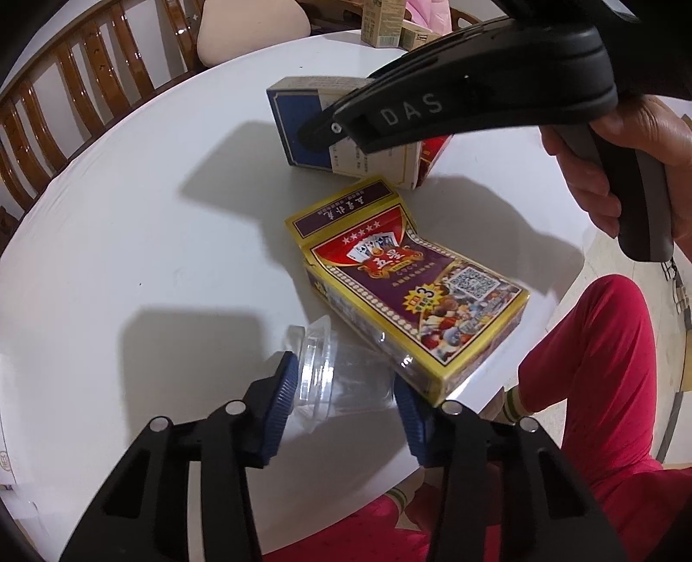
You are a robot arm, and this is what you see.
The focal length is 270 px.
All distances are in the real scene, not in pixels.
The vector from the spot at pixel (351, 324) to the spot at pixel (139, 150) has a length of 265 mm.
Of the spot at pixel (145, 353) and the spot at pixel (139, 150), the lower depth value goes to the spot at pixel (145, 353).
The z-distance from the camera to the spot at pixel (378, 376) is 121 mm.
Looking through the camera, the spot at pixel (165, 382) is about 118 mm away.
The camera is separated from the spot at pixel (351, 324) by 112 mm.
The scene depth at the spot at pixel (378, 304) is 95 mm.
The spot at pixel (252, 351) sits 128 mm from the camera.
